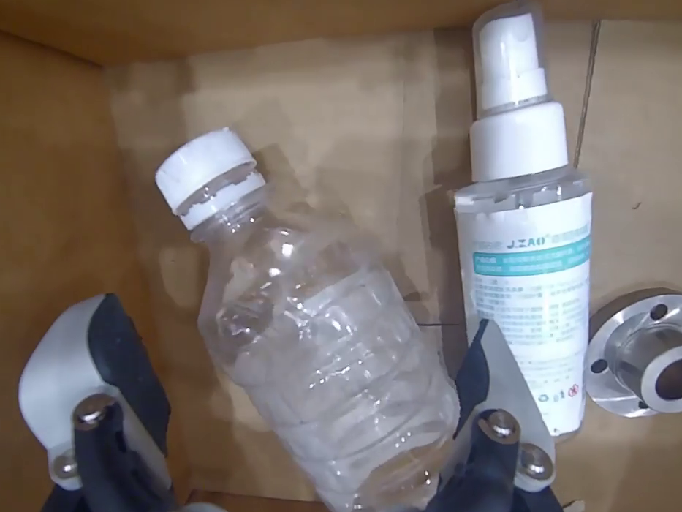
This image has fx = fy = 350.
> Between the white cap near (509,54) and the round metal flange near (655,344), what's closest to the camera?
the white cap
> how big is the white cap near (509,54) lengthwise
approx. 3.3 cm
